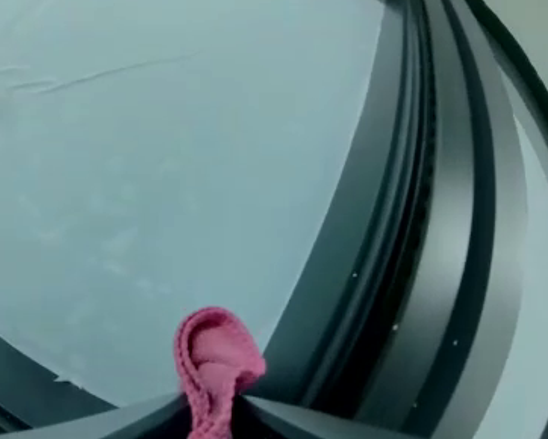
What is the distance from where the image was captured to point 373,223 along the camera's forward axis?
12.0 cm

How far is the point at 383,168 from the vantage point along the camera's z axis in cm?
13.6

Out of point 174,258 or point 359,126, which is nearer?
point 174,258

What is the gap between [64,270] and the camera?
0.341ft

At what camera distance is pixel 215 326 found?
0.099 meters

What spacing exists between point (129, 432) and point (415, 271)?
11.9cm

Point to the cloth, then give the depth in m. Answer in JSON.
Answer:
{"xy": [214, 361], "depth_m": 0.090}

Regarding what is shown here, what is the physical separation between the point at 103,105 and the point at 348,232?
190mm

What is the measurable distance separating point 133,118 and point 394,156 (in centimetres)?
16.8

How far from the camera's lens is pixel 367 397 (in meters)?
0.067

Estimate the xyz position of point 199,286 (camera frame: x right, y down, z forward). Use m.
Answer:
(-0.045, 0.040, 0.130)

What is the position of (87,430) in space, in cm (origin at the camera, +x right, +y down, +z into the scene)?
(-5.3, 6.1, 3.3)

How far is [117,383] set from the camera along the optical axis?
9.6 centimetres

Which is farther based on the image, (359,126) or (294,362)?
(359,126)

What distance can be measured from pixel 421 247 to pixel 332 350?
0.057m

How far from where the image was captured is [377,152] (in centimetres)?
15.1

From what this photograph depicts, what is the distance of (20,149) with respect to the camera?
0.364 feet

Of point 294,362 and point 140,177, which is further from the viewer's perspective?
point 140,177
